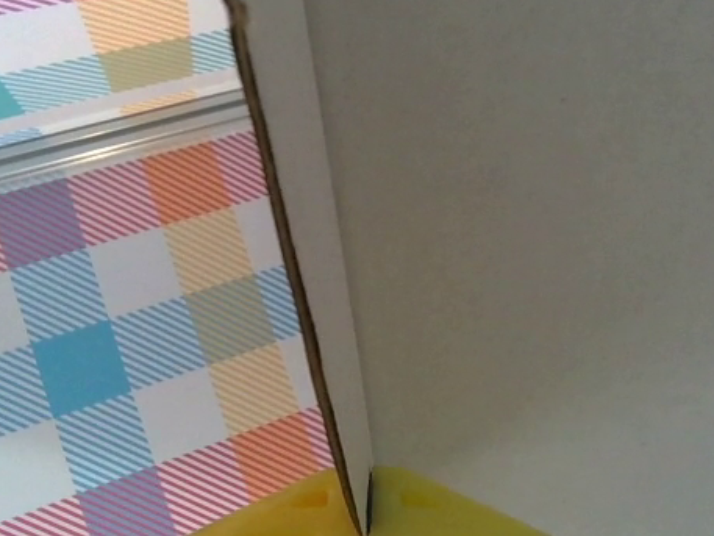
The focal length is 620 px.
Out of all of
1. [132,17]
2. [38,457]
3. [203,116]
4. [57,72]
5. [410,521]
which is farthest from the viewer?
[203,116]

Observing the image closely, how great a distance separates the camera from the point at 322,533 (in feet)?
0.23

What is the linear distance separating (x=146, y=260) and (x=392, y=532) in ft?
2.30

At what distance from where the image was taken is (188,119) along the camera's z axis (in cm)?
73.8

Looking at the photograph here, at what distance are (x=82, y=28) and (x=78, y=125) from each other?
19.7 cm

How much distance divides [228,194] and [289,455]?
32.4 centimetres

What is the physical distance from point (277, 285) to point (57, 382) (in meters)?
0.27

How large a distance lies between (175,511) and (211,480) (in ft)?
0.17

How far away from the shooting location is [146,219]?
729 mm

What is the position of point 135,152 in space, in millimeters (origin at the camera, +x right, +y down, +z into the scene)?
(-267, -139, 736)

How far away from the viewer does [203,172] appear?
29.59 inches

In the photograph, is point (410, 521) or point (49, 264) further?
point (49, 264)

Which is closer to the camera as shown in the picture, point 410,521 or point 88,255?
point 410,521

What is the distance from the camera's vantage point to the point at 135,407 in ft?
2.29

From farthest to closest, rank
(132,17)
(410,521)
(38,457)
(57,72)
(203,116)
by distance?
(203,116), (38,457), (57,72), (132,17), (410,521)

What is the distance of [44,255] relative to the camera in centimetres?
69.8

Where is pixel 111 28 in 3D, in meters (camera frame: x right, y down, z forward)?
(-0.213, -0.208, 0.530)

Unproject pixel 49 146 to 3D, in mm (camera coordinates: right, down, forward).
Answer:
(-351, -139, 695)

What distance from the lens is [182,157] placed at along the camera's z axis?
74.8 centimetres

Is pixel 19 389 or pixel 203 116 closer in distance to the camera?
pixel 19 389

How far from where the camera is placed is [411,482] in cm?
8.4

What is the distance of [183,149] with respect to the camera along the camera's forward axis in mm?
750

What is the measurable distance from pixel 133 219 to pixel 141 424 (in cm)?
23.8
